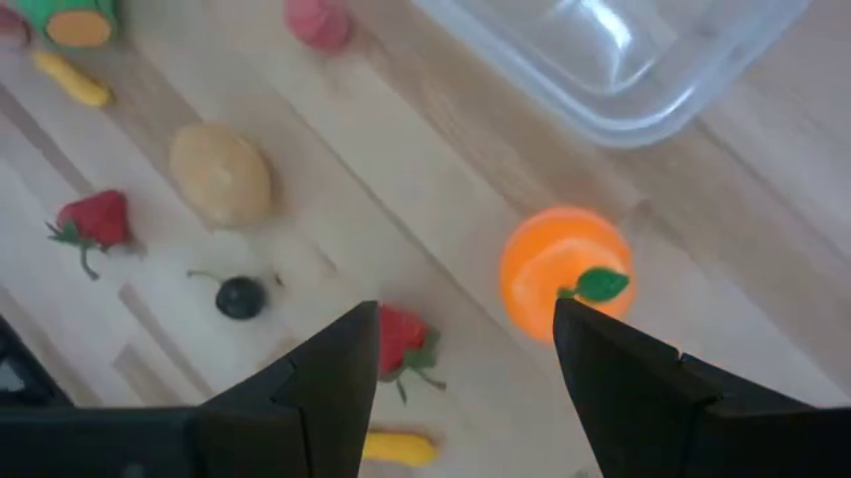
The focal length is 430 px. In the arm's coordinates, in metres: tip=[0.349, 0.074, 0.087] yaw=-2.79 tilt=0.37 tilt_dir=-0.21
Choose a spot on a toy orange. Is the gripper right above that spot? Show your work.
Toy orange: at (565, 254)
Where the gripper would land: (503, 266)
Gap right in the image ≈ 0.022 m
Gap up in the image ≈ 0.007 m
Image right, in the arm's axes = (cos(yaw), sin(yaw)) = (cos(-2.79), sin(-2.79)) = (-0.939, -0.344)
Image up, in the arm's axes = (-sin(yaw), cos(yaw)) = (0.344, -0.939)
Move = gap right × image right + gap up × image up = 0.022 × (-0.939, -0.344) + 0.007 × (0.344, -0.939) = (-0.018, -0.014) m
Goal = tip + move = (0.349, 0.074) + (-0.018, -0.014) = (0.331, 0.060) m
Length of the move = √((-0.018)² + (-0.014)²) = 0.023 m
Lined up (within 0.02 m)? 0.023 ≥ 0.02, so no
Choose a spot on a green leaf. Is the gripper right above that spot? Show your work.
Green leaf: at (604, 283)
Where the gripper would land: (503, 266)
Gap right in the image ≈ 0.035 m
Gap up in the image ≈ -0.002 m
Image right, in the arm's axes = (cos(yaw), sin(yaw)) = (cos(-2.79), sin(-2.79)) = (-0.939, -0.344)
Image up, in the arm's axes = (-sin(yaw), cos(yaw)) = (0.344, -0.939)
Move = gap right × image right + gap up × image up = 0.035 × (-0.939, -0.344) + (-0.002) × (0.344, -0.939) = (-0.034, -0.010) m
Goal = tip + move = (0.349, 0.074) + (-0.034, -0.010) = (0.315, 0.064) m
Length of the move = √((-0.034)² + (-0.010)²) = 0.035 m
Lined up (within 0.02 m)? 0.035 ≥ 0.02, so no
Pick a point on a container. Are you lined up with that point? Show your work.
Container: at (621, 64)
Where the gripper would land: (503, 266)
Gap right in the image ≈ 0.040 m
Gap up in the image ≈ 0.080 m
Image right, in the arm's axes = (cos(yaw), sin(yaw)) = (cos(-2.79), sin(-2.79)) = (-0.939, -0.344)
Image up, in the arm's axes = (-sin(yaw), cos(yaw)) = (0.344, -0.939)
Move = gap right × image right + gap up × image up = 0.040 × (-0.939, -0.344) + 0.080 × (0.344, -0.939) = (-0.010, -0.089) m
Goal = tip + move = (0.349, 0.074) + (-0.010, -0.089) = (0.339, -0.015) m
Length of the move = √((-0.010)² + (-0.089)²) = 0.090 m
Lined up (within 0.02 m)? 0.090 ≥ 0.02, so no
